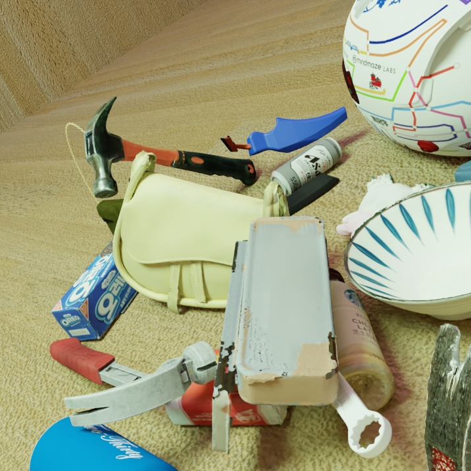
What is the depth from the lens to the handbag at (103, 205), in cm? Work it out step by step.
Opposite edges: (68, 122), (116, 224)
Real size across the line of sight ~ 15.3 cm
Size in the image = sqrt((116 - 68)**2 + (224 - 122)**2) = 113 px
Focal length ~ 600 px
Distance from the camera = focal length * real size / size in the image = 600 * 15.3 / 113 = 81.2 cm
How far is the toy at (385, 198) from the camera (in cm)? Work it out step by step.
Opposite edges: (339, 234), (423, 183)
Real size across the line of sight ~ 11.4 cm
Size in the image = sqrt((423 - 339)**2 + (234 - 183)**2) = 98 px
Distance from the camera = focal length * real size / size in the image = 600 * 11.4 / 98 = 69.8 cm
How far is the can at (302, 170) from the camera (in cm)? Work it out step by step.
Opposite edges: (279, 185), (339, 144)
Real size across the line of sight ~ 10.5 cm
Size in the image = sqrt((339 - 279)**2 + (185 - 144)**2) = 73 px
Distance from the camera = focal length * real size / size in the image = 600 * 10.5 / 73 = 86.3 cm
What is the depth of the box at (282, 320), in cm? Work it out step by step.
Opposite edges: (315, 217), (213, 450)
Real size across the line of sight ~ 22.0 cm
Size in the image = sqrt((315 - 213)**2 + (450 - 217)**2) = 254 px
Distance from the camera = focal length * real size / size in the image = 600 * 22.0 / 254 = 52.0 cm
